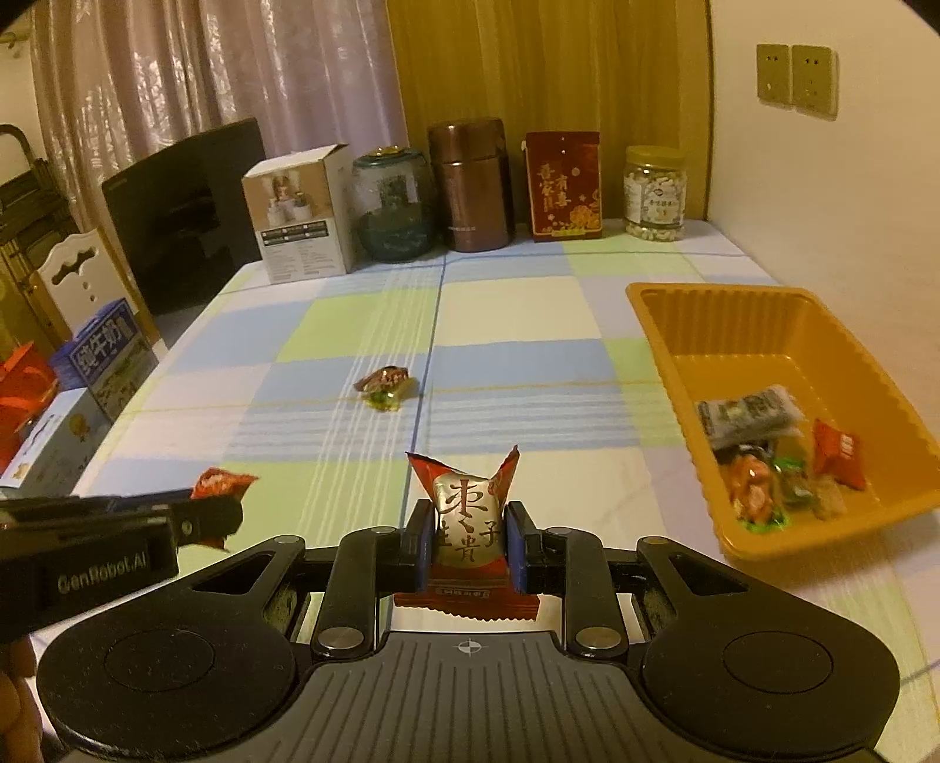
Identify the smaller object in real life: the brown metal cylinder or the small candy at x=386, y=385.
=> small candy
Which side of the image would the white carton box at x=298, y=194 move toward on its way to the orange tray at x=716, y=340, the left or the right?
=> right
Across the image, toward the small candy, which way does the orange tray at x=716, y=340 need to go? Left or right?
=> left
